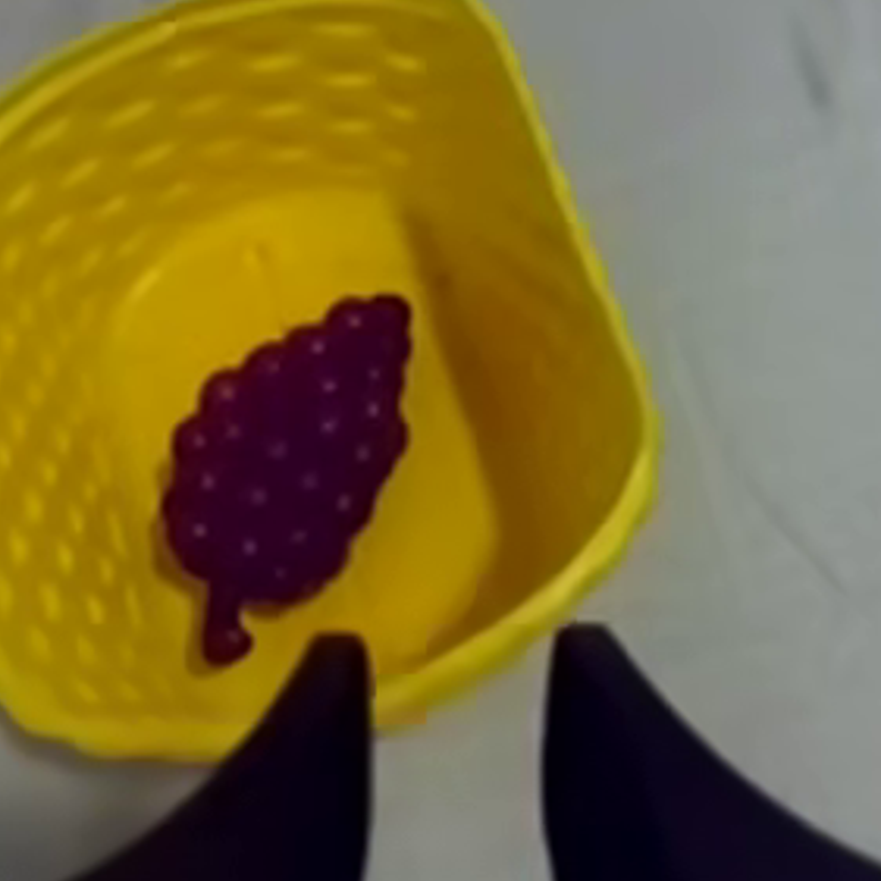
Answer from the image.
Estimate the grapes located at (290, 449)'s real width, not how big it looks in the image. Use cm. Looks like 6.8cm.
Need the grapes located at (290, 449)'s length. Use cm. It's 11.7cm long.
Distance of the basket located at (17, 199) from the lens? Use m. I'd say 0.397m.
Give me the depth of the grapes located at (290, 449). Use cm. Close to 38.5cm.
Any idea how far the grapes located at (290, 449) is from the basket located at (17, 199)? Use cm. About 13.0cm, straight-line.
